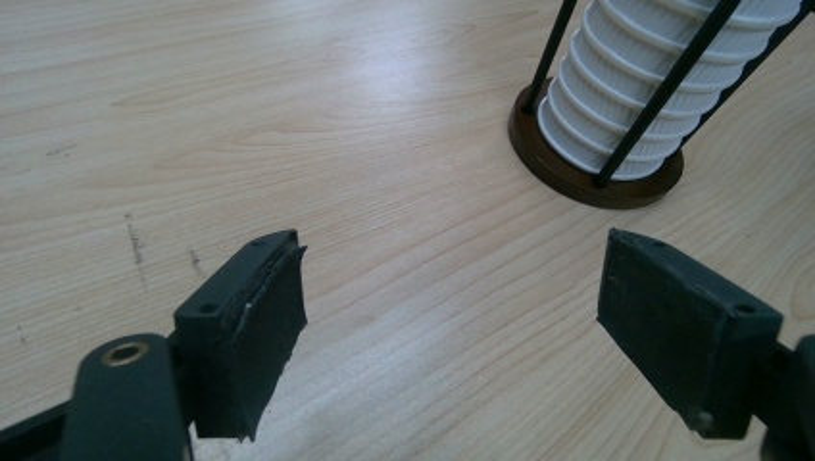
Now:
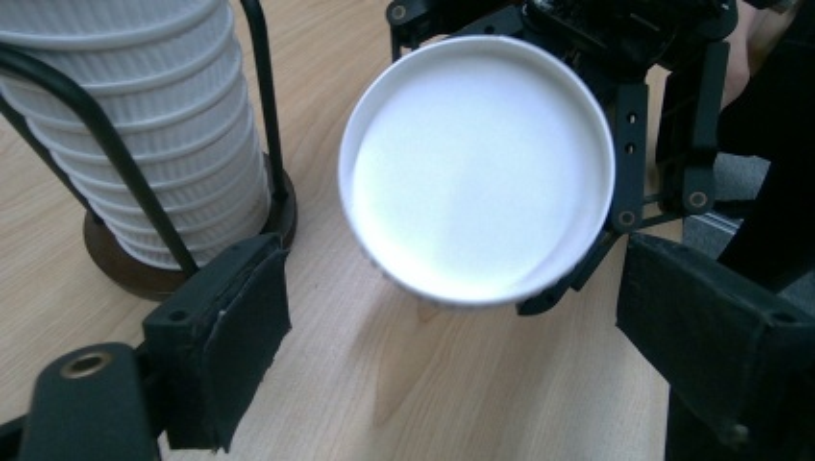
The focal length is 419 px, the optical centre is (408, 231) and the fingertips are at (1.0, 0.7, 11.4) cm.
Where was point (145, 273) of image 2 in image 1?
[556, 163]
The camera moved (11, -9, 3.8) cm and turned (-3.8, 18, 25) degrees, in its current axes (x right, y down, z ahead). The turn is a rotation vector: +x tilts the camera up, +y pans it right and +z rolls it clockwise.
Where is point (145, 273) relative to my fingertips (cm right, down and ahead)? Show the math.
In image 1: (556, 163)
Lens distortion: small
With the camera's turn undone = (556, 163) rotated by (3.8, -18, -25) degrees = (377, 112)
Disparity in x = 377 - 145 = 232 px
Pixels from centre = 377 - 408 = -31 px
Depth = (focal length · move right - pixels from centre · move ahead) / disparity = (419 · 11 - (-31) · 3.8) / 232 = (4609 - (-117.8)) / 232 = 4726.8 / 232 = 20.4 cm
Right of the camera ≈ -13.0 cm
Down from the camera ≈ 2.1 cm
Offset = (right, down, depth) - fingertips = (-13.0, 2.1, 20.4) - (1.0, 0.7, 11.4) = (-14.0, 1.4, 9.0) cm
Is that point where the fingertips would close? no
